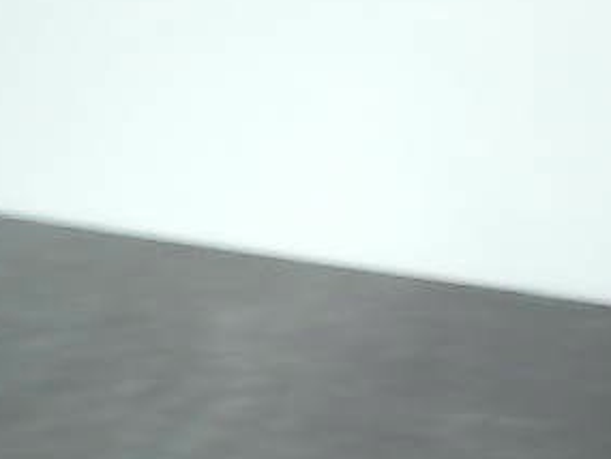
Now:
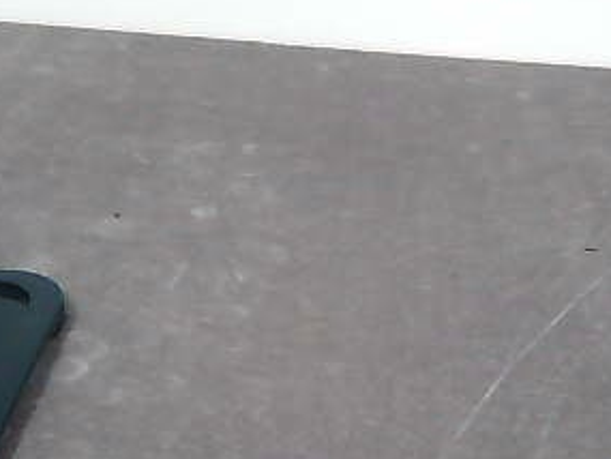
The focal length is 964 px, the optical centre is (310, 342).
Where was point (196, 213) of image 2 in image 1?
out of view
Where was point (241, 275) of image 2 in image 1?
out of view
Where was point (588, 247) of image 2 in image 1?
out of view
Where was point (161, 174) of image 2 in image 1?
[431, 449]
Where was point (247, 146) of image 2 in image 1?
[512, 422]
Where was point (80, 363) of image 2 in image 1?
out of view
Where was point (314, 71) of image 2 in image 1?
[583, 332]
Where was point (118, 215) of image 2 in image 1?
out of view
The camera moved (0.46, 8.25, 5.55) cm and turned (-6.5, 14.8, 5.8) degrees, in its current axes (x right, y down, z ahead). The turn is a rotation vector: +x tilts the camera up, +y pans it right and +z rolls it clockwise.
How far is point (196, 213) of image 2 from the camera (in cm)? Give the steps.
In image 1: out of view, so can't triangulate
Estimated depth ≈ 45.2 cm
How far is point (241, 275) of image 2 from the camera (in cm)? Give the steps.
In image 1: out of view, so can't triangulate
Estimated depth ≈ 40.7 cm
